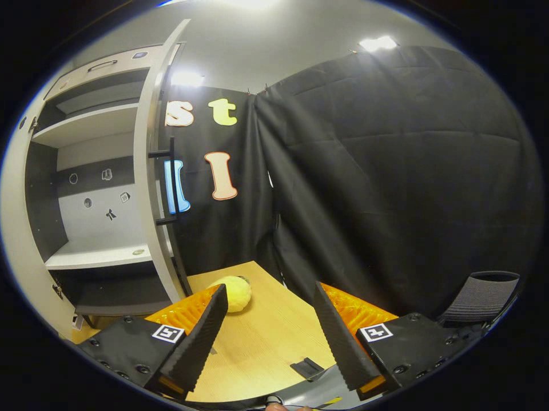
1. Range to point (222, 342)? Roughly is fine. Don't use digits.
Seventeen inches.
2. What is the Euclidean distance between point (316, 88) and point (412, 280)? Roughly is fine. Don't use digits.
Forty-nine inches.
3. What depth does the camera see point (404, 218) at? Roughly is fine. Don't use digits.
Twenty-four inches.
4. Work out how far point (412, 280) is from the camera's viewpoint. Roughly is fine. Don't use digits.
Twenty-three inches.
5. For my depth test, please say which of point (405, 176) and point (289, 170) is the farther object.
Point (289, 170).
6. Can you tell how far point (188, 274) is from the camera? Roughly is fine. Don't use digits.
Thirty-five inches.
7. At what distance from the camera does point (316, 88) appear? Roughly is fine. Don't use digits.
Thirty-three inches.
